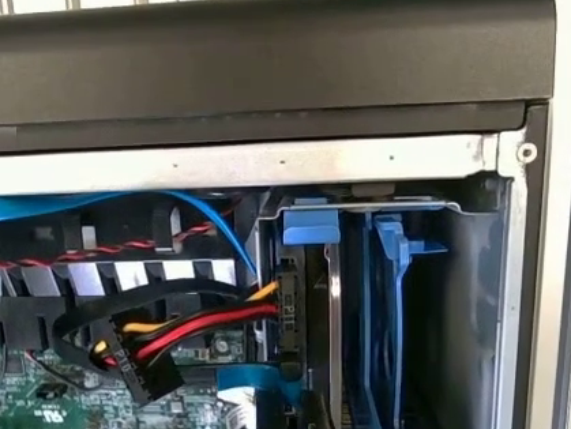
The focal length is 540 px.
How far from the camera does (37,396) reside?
308mm

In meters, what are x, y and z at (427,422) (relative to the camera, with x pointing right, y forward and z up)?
(0.056, 0.210, -0.083)

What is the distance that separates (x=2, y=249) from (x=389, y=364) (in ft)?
0.541

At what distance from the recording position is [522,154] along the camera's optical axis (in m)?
0.140

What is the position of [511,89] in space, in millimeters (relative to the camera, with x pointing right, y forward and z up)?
(55, 137, 30)

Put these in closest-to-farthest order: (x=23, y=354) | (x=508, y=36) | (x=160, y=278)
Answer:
(x=508, y=36)
(x=160, y=278)
(x=23, y=354)

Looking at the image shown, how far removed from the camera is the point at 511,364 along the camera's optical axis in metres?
0.151

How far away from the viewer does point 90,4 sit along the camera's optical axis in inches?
12.12

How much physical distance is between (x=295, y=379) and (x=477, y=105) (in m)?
0.093

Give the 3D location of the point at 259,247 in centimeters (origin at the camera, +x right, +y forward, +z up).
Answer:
(-0.8, 15.9, -1.0)

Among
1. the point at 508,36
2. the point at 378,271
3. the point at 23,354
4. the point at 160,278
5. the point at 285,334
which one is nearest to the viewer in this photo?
the point at 508,36

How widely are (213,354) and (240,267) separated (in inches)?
4.50

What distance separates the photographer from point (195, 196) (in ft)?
0.616

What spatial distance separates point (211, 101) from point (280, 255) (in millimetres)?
51

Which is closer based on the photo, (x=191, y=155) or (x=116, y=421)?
(x=191, y=155)

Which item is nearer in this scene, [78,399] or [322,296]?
[322,296]

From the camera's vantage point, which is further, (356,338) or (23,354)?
(23,354)

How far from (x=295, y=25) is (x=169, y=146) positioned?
4.4 cm

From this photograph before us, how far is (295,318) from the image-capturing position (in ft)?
0.533

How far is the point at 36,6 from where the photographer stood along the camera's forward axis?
0.308 metres

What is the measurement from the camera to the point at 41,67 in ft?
0.457

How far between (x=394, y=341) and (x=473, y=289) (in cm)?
3.3

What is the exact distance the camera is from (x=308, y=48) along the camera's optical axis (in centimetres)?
13.7
